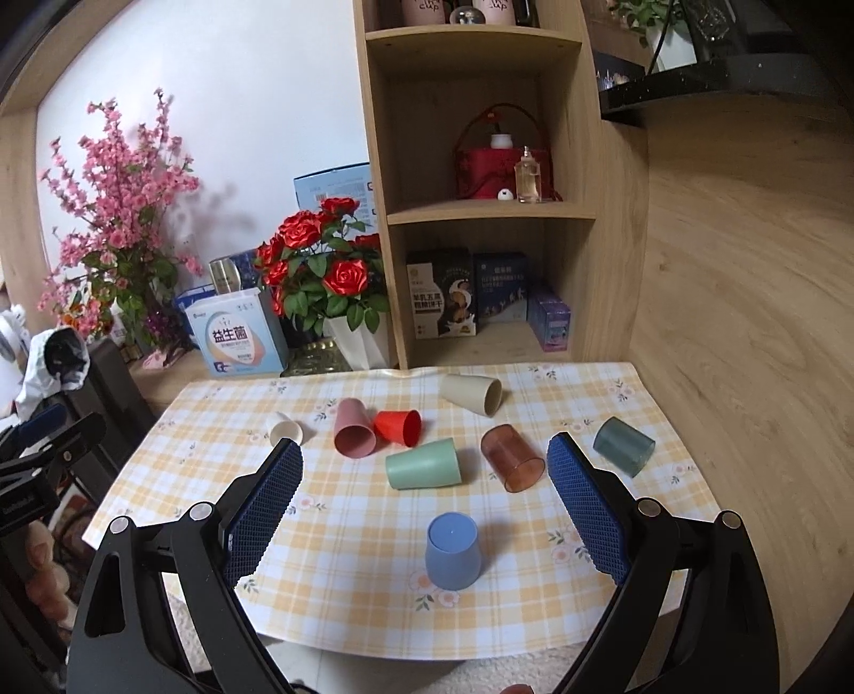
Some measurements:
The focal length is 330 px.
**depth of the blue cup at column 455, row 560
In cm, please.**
28.9 cm

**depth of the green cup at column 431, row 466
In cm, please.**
44.6 cm

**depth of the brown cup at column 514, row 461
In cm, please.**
42.7 cm

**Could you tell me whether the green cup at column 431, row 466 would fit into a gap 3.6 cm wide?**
no

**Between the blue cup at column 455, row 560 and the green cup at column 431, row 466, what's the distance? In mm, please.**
167 mm

